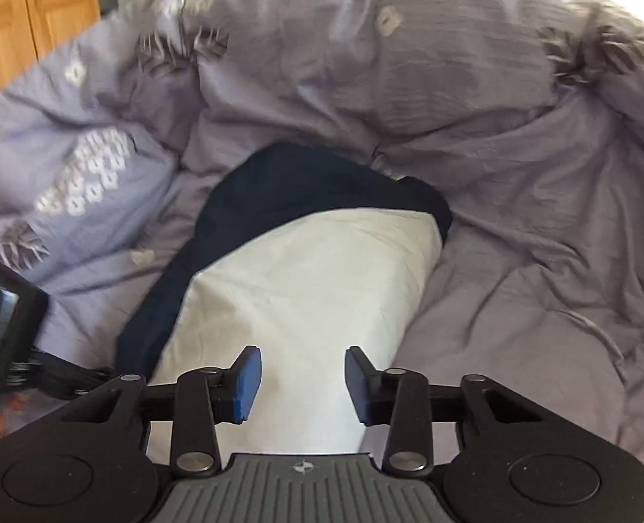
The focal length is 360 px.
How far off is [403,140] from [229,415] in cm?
39.4

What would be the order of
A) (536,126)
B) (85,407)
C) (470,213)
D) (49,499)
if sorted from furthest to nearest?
(470,213) → (536,126) → (85,407) → (49,499)

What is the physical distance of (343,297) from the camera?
273 millimetres

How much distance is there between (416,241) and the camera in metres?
0.341

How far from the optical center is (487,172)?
1.192ft

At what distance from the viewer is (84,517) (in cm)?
3.5

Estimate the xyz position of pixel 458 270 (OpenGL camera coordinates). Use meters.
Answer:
(0.141, -0.009, -0.361)

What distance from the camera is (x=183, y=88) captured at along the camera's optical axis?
16.59 inches

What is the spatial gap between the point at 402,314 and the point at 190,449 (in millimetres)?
250

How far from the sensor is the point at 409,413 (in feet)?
0.243

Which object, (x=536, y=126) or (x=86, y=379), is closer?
(x=86, y=379)

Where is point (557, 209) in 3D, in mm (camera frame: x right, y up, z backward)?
(256, 58, -335)

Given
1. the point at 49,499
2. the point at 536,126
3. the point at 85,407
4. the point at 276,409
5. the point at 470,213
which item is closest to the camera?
the point at 49,499

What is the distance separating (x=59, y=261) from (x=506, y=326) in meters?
0.481

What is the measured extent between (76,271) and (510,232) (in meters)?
0.499

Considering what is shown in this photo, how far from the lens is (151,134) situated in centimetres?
46.6

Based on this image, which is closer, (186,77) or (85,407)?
(85,407)

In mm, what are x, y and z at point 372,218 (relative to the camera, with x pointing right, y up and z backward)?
(47, 40, -335)

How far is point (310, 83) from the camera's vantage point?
1.231 feet

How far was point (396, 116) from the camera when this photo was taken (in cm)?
38.5

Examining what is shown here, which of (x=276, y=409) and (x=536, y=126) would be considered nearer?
(x=276, y=409)

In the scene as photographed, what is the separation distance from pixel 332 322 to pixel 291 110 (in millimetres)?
265

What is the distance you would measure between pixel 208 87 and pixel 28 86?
0.296 metres
